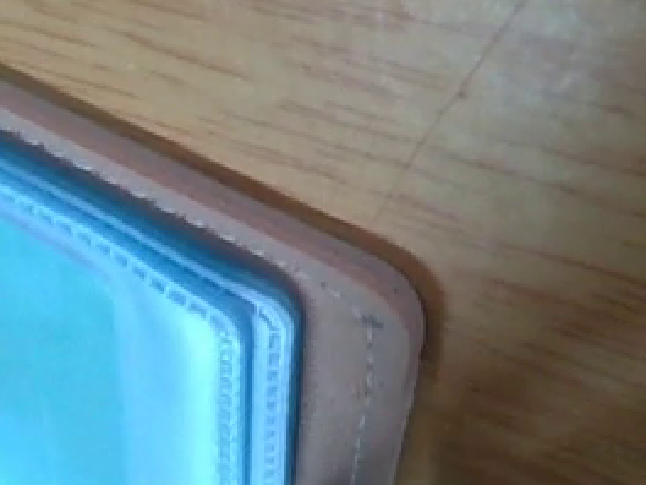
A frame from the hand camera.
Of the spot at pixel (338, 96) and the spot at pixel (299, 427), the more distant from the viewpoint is the spot at pixel (299, 427).
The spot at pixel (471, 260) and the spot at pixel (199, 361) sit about 0.03 m from each other.
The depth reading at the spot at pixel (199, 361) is 0.09 m.
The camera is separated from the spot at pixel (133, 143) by 0.08 m.
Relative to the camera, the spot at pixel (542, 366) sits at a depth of 0.07 m.
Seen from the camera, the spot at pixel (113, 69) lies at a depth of 0.08 m.
